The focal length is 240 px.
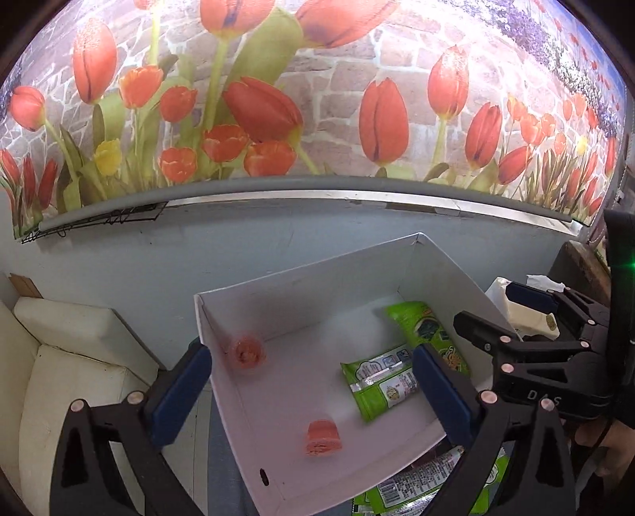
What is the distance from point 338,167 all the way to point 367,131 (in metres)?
0.053

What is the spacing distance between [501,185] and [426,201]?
13.2cm

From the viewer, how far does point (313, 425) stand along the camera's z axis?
22.4 cm

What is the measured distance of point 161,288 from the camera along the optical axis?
429 millimetres

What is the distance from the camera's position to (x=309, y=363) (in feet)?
0.937

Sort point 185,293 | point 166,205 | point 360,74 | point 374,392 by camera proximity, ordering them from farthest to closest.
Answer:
point 185,293
point 166,205
point 374,392
point 360,74

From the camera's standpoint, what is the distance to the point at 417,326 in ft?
0.961

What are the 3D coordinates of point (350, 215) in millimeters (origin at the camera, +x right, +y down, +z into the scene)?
(55, -87, 350)

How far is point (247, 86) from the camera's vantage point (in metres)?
0.183

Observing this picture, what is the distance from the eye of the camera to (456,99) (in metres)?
0.192

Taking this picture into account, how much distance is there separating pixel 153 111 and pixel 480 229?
53.3cm

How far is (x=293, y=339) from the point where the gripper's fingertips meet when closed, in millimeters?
186

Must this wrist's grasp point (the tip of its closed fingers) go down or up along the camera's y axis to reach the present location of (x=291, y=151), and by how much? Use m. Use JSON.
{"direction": "up", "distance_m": 0.165}

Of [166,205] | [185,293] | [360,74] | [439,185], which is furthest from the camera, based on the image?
[185,293]

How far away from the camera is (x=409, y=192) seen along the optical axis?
276mm

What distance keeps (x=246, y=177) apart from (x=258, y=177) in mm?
13

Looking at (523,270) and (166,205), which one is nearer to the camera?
(166,205)

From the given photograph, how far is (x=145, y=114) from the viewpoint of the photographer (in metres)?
0.177

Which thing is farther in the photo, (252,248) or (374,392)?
(252,248)

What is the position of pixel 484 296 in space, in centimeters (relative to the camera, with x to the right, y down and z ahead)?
(19.5, 2.5, 22.8)

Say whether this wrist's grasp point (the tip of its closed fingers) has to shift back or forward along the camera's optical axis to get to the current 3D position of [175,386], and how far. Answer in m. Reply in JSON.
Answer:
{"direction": "back", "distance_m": 0.056}

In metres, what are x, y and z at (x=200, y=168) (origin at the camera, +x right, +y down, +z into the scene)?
(-0.125, -0.117, 0.231)

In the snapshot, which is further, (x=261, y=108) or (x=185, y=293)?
(x=185, y=293)

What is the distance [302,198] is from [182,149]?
0.174 m

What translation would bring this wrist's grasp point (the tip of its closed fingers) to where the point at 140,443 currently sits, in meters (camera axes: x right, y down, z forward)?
(-0.049, 0.014, -0.087)

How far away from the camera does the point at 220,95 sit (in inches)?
7.26

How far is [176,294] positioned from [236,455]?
0.405 metres
